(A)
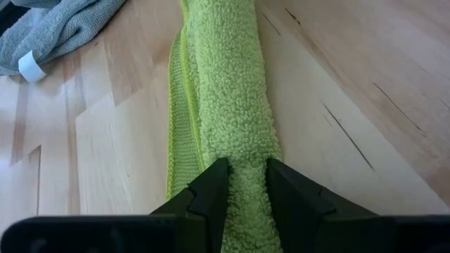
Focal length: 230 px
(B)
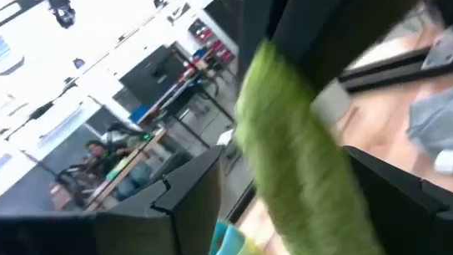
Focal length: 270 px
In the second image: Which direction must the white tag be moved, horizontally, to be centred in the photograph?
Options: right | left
left
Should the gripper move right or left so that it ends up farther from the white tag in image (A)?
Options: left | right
right
